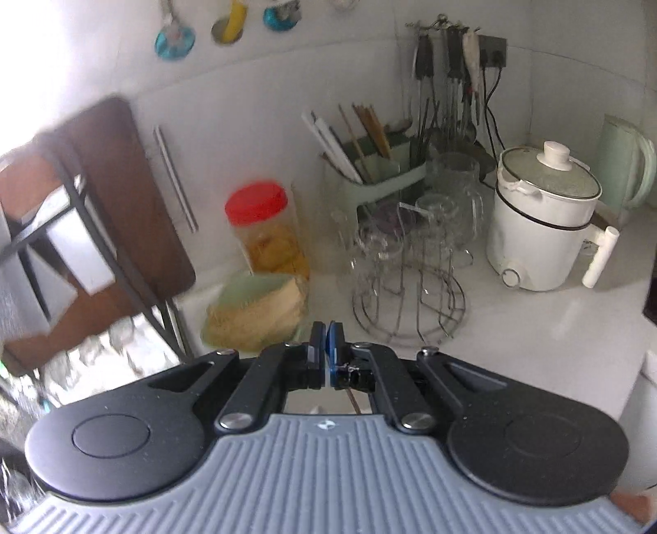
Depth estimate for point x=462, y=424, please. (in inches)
2.2 inches
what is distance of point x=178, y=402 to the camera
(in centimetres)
6.2 centimetres
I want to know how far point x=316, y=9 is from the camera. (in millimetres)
363 millimetres
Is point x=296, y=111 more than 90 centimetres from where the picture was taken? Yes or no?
no
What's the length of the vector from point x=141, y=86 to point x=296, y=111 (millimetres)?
242 millimetres
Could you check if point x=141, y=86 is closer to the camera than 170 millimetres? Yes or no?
no
